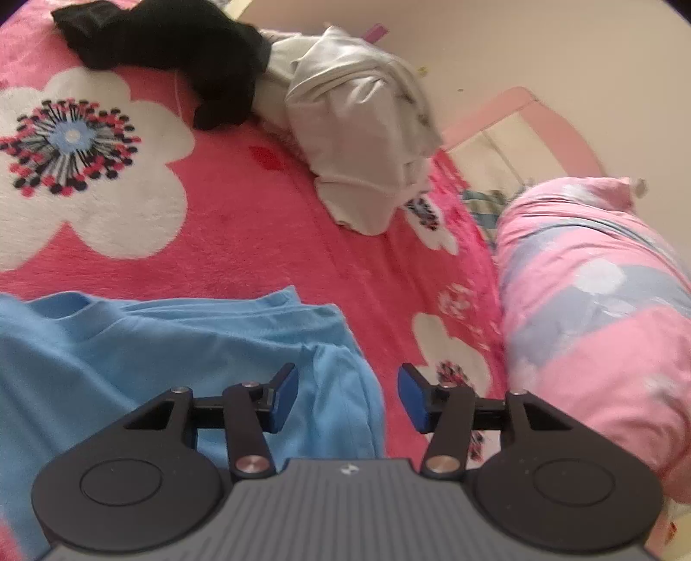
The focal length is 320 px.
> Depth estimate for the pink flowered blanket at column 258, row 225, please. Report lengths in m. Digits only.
0.274
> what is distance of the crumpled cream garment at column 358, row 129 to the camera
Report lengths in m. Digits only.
0.341
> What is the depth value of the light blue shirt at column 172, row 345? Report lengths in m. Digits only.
0.148
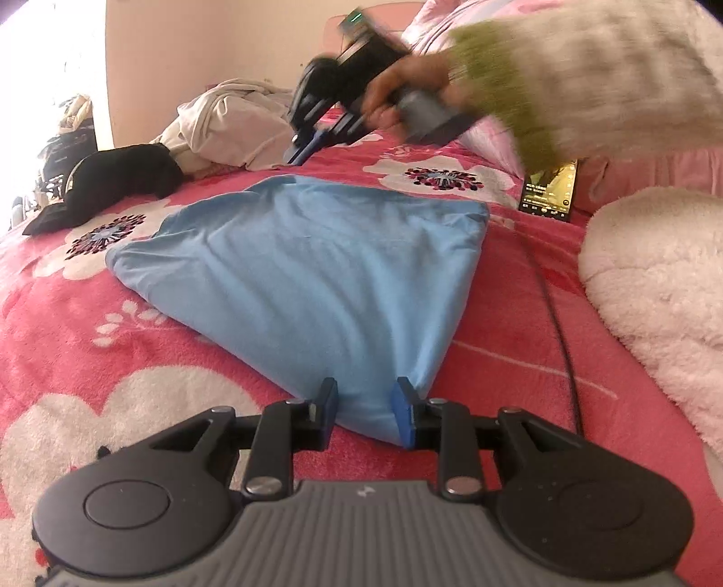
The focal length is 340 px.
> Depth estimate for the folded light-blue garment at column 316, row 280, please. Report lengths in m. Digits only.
0.218
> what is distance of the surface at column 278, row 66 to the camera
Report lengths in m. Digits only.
1.494
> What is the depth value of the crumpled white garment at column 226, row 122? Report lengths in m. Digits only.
0.499
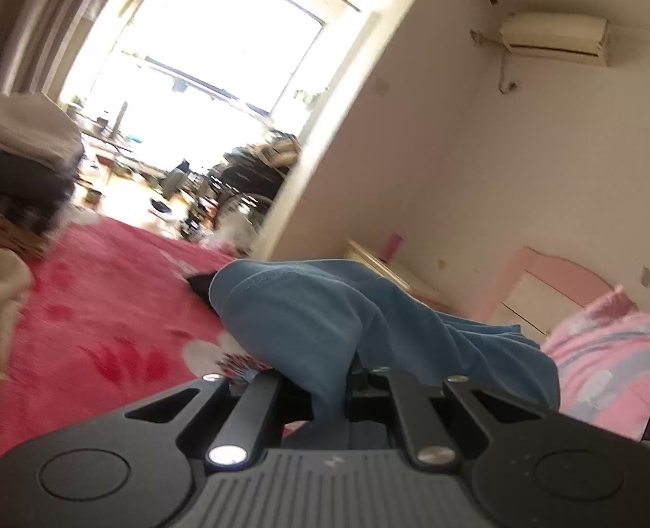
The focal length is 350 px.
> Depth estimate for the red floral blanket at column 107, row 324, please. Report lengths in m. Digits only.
0.451
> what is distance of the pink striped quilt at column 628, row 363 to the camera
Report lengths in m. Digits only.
0.573
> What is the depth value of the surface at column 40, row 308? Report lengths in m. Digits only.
0.381
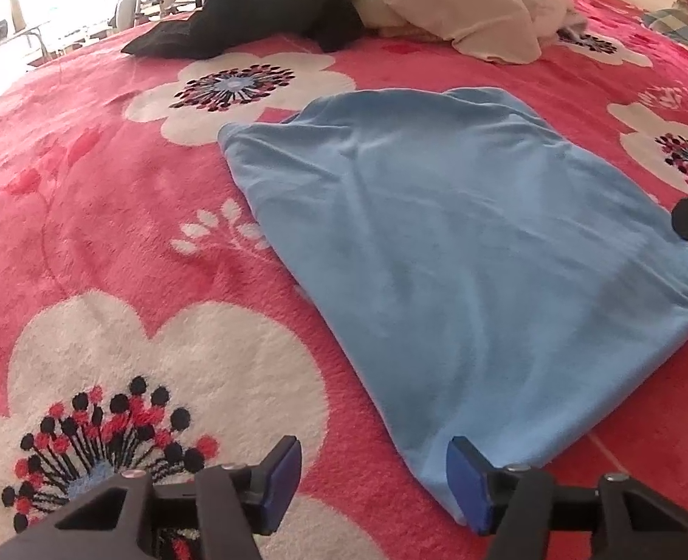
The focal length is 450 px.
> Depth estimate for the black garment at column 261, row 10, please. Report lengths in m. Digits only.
0.536
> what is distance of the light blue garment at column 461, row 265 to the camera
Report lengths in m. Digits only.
0.225
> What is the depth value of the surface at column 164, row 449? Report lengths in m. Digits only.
0.178
